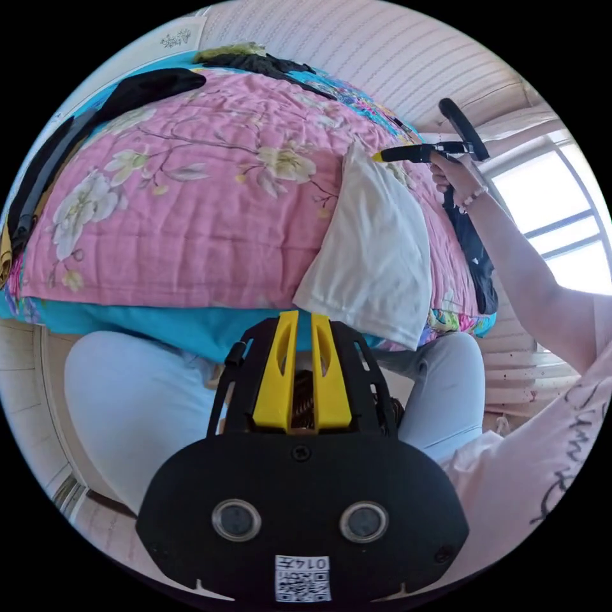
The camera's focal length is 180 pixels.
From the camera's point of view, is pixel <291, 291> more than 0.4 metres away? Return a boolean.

False

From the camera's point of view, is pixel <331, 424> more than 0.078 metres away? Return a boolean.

False

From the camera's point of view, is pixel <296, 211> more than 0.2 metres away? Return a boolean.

True

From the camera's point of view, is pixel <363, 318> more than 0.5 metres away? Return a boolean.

False

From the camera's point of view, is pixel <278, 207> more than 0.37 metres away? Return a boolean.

False

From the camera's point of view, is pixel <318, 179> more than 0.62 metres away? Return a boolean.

False

